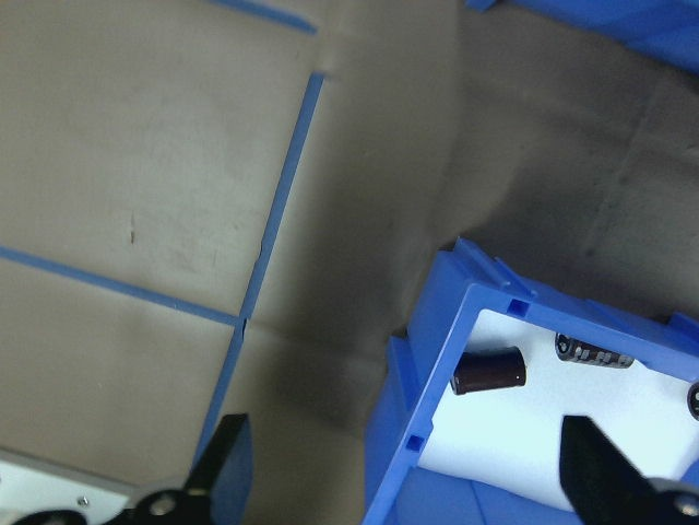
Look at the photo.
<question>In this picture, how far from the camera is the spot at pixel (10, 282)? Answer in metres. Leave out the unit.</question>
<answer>0.381</answer>
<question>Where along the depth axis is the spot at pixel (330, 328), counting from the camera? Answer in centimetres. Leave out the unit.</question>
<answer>38.6</answer>
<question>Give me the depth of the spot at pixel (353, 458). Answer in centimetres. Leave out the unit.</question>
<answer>42.3</answer>
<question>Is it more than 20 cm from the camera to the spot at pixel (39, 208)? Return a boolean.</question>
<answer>true</answer>
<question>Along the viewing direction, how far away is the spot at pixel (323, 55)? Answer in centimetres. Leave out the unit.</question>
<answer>32.6</answer>
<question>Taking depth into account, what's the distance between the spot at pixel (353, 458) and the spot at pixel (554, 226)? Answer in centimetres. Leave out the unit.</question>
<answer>24.5</answer>
